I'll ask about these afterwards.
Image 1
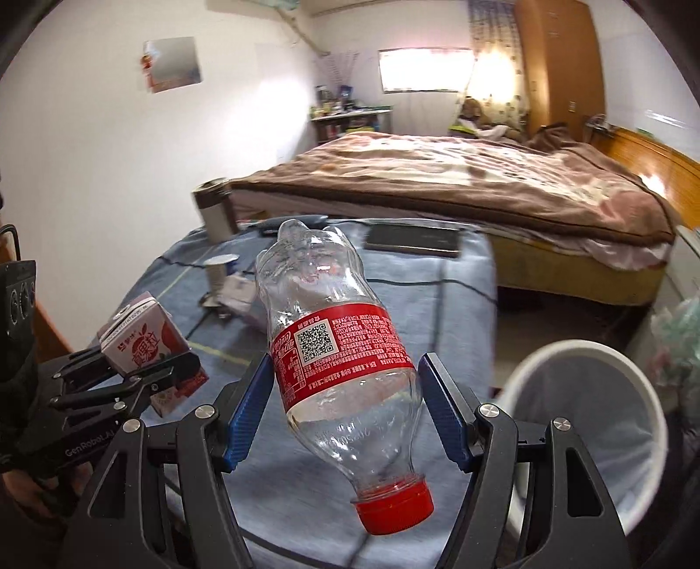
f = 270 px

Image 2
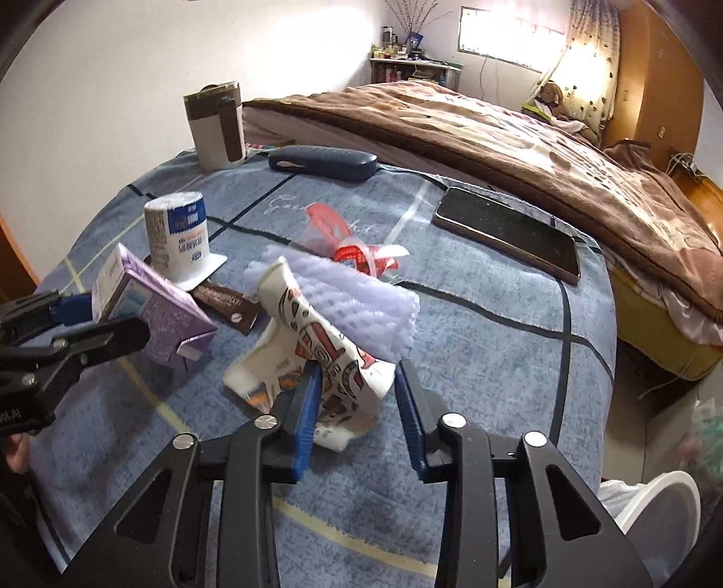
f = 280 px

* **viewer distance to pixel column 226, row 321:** 0.18 meters
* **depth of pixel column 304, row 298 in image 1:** 0.11 meters
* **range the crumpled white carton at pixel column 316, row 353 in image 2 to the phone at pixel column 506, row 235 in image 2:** 0.21 meters
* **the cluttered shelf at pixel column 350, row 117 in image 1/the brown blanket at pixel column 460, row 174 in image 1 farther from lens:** the cluttered shelf
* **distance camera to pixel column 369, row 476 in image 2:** 0.11 meters
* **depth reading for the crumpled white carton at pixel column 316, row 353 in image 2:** 0.12 meters
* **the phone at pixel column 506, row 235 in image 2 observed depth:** 0.23 meters
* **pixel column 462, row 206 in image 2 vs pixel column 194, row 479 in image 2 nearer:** pixel column 194, row 479 in image 2
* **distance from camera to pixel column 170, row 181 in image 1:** 1.22 meters
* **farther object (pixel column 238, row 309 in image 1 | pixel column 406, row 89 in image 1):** pixel column 406, row 89 in image 1
